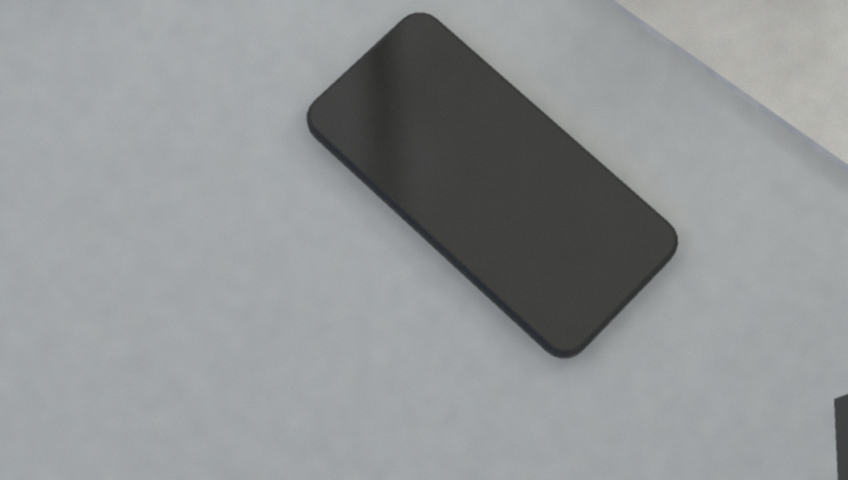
Query: Where along the depth axis is the surface at (188,158), counting from the camera?
Result: Relative to the camera, the surface at (188,158) sits at a depth of 65.6 cm.
Query: Depth estimate for the phone at pixel (493,184), please.
Result: Looking through the camera, the phone at pixel (493,184) is about 64.5 cm away.
Query: How far into the scene is the surface at (538,329), counting from the camera?
Result: The surface at (538,329) appears at a camera distance of 62.6 cm.
Query: Tell me the distance between the camera and the surface at (630,216).
Result: The distance from the camera to the surface at (630,216) comes out to 64.1 cm.
Query: Report the point-to-point distance between the surface at (301,309) and the phone at pixel (493,184).
Result: Straight-line distance, the surface at (301,309) to the phone at pixel (493,184): 9.5 cm.
Query: Determine the distance from the surface at (96,425) to the surface at (539,260).
Result: Straight-line distance, the surface at (96,425) to the surface at (539,260): 19.1 cm.
Query: What's the range from the camera to the surface at (301,309)?
Result: Along the camera's viewing axis, the surface at (301,309) is 63.6 cm out.
Query: depth from camera for the surface at (548,173)
Result: From where the picture was taken, the surface at (548,173) is about 64.7 cm away.
